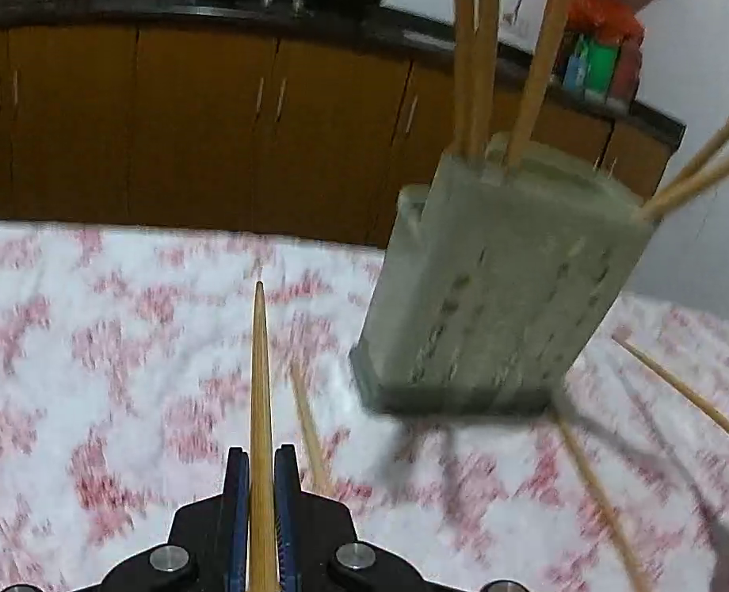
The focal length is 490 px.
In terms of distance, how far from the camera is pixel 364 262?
1.305 ft

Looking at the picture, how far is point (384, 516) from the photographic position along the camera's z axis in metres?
0.21

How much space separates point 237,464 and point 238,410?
136mm

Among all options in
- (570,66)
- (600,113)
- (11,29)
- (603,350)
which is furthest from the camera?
(570,66)

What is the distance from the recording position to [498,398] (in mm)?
283

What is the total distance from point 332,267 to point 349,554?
308 mm

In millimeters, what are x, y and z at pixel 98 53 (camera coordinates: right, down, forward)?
(-677, -686, 1071)

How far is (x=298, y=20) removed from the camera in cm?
118.9

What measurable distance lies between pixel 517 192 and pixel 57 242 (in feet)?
1.03

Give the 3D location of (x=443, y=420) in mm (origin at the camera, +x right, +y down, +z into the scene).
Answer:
(47, 70, 274)

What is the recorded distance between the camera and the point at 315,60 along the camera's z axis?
1.25 metres

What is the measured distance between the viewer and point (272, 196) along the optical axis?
145.5 centimetres

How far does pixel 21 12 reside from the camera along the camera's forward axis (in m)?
0.96

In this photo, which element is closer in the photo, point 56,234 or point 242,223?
point 56,234

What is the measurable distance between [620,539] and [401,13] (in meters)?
1.93

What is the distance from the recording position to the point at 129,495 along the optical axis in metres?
0.18

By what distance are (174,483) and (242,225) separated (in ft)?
4.47

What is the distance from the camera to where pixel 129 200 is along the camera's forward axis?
1341 millimetres

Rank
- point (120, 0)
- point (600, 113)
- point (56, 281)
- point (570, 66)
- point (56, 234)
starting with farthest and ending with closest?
point (570, 66), point (600, 113), point (120, 0), point (56, 234), point (56, 281)

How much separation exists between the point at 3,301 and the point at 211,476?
0.18 m

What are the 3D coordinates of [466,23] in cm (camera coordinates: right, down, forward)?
(3.8, -9.1, 14.5)

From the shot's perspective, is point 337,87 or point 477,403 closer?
point 477,403

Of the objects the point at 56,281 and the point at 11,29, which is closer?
the point at 56,281
